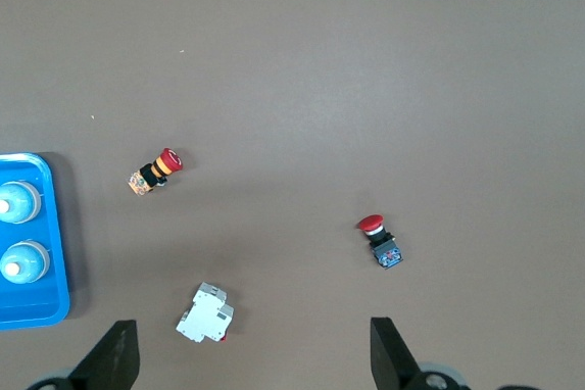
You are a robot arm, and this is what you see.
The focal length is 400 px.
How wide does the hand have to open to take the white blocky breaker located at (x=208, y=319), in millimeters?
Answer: 62 mm, roughly.
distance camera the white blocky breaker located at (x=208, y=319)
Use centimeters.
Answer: Around 59.6 cm.
